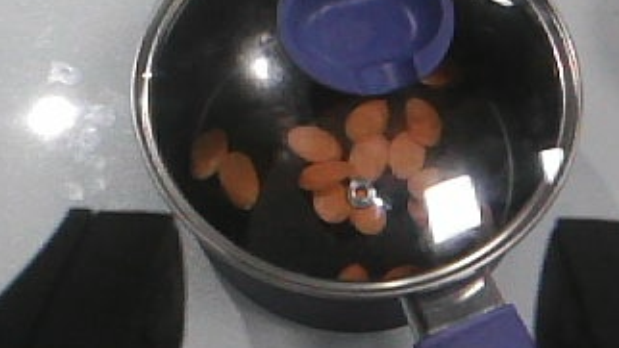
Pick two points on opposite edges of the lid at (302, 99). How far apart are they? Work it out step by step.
True span ≈ 17.1 cm
Edge pixels: (135, 99), (579, 99)
Span in pixels = 579 - 135 = 444 px
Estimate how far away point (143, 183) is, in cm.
44.0
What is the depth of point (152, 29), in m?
0.38
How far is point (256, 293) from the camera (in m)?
0.39
